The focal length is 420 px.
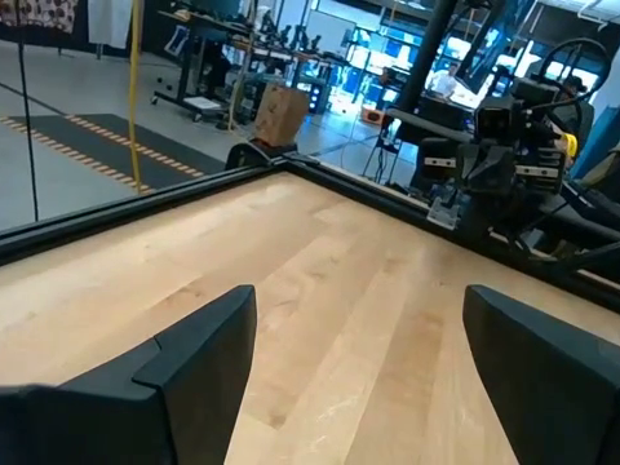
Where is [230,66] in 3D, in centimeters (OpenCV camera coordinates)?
(-73.7, -154.0, 390.8)

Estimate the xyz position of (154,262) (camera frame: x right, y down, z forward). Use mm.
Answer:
(-139, 27, 377)

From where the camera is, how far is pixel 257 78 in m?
3.853

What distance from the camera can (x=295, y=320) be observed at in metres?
0.365

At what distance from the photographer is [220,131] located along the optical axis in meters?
3.668

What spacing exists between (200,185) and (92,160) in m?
2.210

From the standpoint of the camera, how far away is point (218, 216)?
0.497 m

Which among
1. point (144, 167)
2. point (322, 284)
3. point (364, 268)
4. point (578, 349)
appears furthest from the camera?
point (144, 167)

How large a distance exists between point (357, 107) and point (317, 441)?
4.004 metres

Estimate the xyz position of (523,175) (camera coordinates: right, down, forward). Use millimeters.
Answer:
(270, -72, 520)

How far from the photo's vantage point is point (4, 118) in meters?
2.582

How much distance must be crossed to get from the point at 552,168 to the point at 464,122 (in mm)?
713

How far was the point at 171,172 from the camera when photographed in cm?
255.1

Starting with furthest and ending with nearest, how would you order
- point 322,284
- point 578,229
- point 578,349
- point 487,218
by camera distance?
1. point 578,229
2. point 487,218
3. point 322,284
4. point 578,349

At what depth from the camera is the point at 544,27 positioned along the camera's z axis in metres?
3.972

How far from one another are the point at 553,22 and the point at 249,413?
488.3 centimetres

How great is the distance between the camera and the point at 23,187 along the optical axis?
1975 millimetres

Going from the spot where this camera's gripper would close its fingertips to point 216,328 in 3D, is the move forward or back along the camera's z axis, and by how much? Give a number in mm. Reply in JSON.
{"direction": "back", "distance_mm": 31}

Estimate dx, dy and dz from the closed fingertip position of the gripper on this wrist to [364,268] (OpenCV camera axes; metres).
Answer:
(0.053, 0.022, 0.390)

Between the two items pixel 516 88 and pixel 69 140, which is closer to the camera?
pixel 516 88

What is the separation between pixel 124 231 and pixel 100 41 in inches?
180.68

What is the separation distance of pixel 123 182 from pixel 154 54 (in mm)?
2571

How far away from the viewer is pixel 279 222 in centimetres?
53.7

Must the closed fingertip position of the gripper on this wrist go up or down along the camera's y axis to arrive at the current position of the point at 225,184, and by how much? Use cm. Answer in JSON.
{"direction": "up", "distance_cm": 8.7}

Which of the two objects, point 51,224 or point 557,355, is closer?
point 557,355

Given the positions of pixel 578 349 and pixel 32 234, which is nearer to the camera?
pixel 578 349

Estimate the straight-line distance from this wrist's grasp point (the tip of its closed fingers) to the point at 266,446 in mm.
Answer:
181
